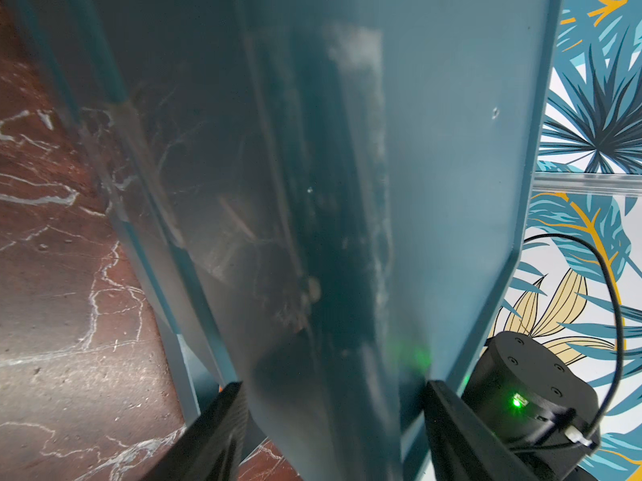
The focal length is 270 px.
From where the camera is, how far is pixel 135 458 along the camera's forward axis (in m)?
0.25

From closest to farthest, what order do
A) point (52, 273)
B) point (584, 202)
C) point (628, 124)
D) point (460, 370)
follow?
point (460, 370) < point (52, 273) < point (628, 124) < point (584, 202)

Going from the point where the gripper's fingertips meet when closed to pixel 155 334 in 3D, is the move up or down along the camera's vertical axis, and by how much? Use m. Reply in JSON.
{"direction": "down", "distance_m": 0.027}

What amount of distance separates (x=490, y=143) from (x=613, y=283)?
721 mm

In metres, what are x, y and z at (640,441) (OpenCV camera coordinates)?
(0.576, 0.339, 0.456)

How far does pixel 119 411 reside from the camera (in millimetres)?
233

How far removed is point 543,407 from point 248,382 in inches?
7.89

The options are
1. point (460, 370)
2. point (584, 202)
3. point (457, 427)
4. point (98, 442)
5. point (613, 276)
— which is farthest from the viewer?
point (584, 202)

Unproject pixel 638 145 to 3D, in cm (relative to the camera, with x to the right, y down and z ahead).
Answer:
(61.4, -17.2, 48.6)

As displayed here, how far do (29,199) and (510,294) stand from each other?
80.9 cm

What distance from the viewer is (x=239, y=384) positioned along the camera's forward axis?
0.09 meters

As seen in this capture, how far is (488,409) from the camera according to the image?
0.655 ft

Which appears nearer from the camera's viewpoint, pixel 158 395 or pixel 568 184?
pixel 158 395

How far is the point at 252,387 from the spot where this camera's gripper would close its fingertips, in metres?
0.04

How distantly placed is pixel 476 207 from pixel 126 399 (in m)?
0.29

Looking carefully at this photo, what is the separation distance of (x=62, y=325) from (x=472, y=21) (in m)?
0.28

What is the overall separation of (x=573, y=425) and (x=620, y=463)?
0.54m

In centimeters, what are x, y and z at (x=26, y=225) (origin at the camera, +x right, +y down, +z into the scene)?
(-18.4, -0.9, 17.7)

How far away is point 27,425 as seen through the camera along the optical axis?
19.4 cm

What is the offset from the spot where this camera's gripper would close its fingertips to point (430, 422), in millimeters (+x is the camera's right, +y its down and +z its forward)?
(32, 7, -7)

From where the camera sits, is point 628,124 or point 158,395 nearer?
point 158,395

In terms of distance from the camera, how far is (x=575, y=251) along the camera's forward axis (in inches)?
23.33

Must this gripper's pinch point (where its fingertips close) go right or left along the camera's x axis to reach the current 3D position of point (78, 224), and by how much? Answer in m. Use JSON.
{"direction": "left", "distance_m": 0.172}

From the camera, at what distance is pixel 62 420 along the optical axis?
0.21 metres

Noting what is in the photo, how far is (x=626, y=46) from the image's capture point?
357 millimetres

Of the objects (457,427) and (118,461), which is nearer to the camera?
(457,427)

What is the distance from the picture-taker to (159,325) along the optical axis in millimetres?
240
